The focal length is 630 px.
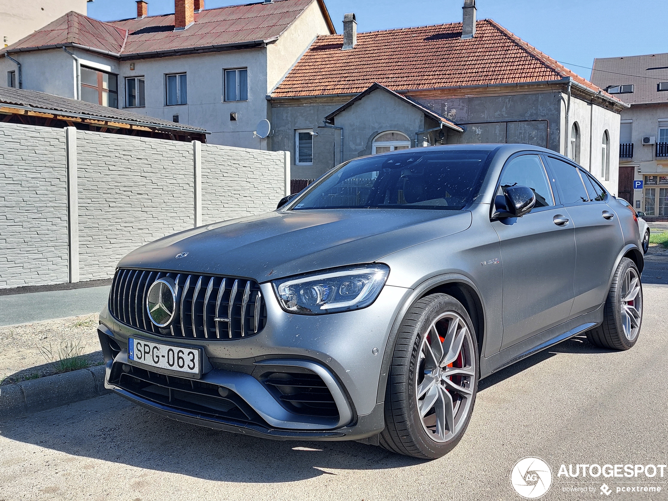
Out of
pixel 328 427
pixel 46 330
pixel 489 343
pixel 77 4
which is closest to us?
pixel 328 427

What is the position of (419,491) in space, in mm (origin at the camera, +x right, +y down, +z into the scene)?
(392, 1105, 2887)

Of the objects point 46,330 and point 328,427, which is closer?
point 328,427

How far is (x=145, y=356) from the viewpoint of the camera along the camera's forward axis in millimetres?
3184

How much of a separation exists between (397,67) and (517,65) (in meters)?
4.93

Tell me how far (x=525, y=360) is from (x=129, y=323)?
3349mm

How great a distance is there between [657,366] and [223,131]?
2446 centimetres

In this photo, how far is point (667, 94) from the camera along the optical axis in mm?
42812

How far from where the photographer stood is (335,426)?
9.07 feet

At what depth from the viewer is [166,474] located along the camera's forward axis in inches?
122

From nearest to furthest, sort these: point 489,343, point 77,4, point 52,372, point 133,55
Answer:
point 489,343
point 52,372
point 133,55
point 77,4

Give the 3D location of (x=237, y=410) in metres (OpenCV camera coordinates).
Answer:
(-0.45, 0.74, 2.91)

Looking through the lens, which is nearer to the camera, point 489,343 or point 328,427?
point 328,427

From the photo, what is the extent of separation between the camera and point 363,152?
23625mm

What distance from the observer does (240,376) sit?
9.37 feet

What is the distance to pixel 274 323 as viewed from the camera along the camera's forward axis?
2779 millimetres

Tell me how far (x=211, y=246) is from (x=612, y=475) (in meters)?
2.31

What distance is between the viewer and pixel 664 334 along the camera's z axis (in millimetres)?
6086

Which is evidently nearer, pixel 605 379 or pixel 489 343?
pixel 489 343

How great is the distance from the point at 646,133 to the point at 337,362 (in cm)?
4553

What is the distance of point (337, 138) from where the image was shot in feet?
78.6

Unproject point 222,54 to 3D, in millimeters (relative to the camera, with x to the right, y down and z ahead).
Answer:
(-4819, -8426, 27062)

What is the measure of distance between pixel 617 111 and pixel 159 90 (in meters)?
21.2
